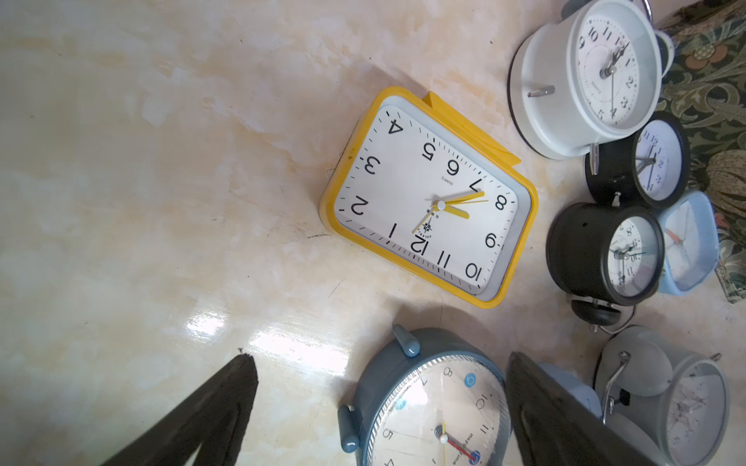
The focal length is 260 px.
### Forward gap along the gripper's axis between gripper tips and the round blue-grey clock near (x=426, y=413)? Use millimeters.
45mm.

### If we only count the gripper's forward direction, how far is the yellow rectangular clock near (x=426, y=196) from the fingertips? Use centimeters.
13.8cm.

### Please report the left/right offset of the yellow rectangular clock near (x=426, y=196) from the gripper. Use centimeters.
Right 4.1cm.

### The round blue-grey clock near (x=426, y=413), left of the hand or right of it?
Right.

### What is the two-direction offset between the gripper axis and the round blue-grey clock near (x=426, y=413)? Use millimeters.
Right 35mm and down 108mm.

